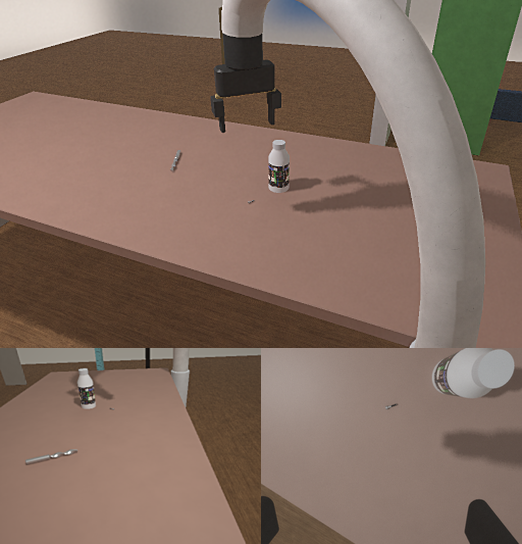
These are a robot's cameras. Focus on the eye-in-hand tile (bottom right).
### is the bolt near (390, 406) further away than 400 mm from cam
no

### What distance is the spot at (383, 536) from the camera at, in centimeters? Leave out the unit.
37

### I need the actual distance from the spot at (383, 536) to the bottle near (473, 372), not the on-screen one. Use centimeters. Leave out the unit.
32

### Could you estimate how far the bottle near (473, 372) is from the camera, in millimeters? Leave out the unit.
165

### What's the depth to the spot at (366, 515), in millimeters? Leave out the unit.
350

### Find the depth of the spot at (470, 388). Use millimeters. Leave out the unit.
183

